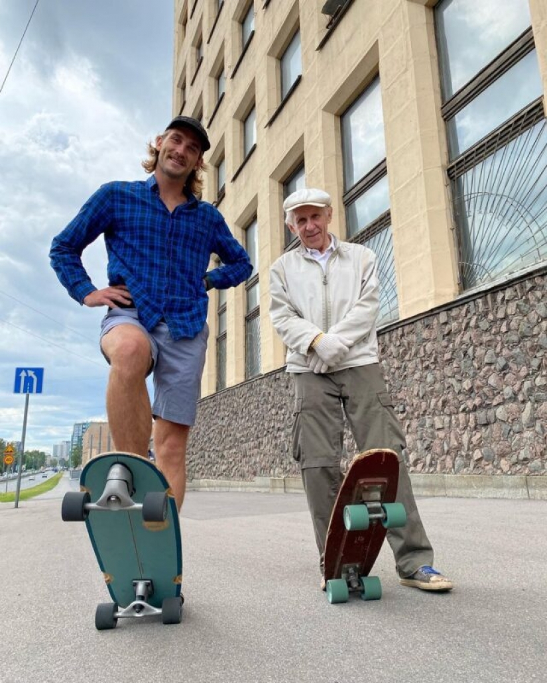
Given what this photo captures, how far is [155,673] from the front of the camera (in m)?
1.27

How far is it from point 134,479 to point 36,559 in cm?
223

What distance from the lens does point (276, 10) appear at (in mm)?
13461

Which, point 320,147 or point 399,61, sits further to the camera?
point 320,147

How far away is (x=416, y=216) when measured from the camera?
7621 millimetres

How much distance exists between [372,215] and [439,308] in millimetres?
3196

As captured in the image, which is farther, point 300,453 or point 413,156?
point 413,156

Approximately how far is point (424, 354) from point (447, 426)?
1.07 metres

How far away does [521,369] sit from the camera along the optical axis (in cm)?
562

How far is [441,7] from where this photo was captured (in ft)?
26.6

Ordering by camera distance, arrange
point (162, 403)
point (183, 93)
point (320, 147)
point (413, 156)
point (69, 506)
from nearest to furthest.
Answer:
point (69, 506)
point (162, 403)
point (413, 156)
point (320, 147)
point (183, 93)

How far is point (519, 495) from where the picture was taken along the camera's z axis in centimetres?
533

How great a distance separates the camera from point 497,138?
6746 mm

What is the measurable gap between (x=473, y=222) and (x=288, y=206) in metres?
5.59

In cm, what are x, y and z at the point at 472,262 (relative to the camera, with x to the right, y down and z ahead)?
(279, -111, 704)

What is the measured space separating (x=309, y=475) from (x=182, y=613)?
0.71 m

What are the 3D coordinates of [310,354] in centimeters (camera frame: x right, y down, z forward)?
(16, 6, 220)

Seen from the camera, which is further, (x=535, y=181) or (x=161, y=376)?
(x=535, y=181)

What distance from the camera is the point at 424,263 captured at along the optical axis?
24.1 ft

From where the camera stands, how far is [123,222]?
210 centimetres

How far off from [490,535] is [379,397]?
1724mm

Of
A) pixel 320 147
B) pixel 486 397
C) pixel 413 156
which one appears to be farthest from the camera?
pixel 320 147

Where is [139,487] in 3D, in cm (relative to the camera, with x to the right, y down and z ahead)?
(-43, 47, 162)
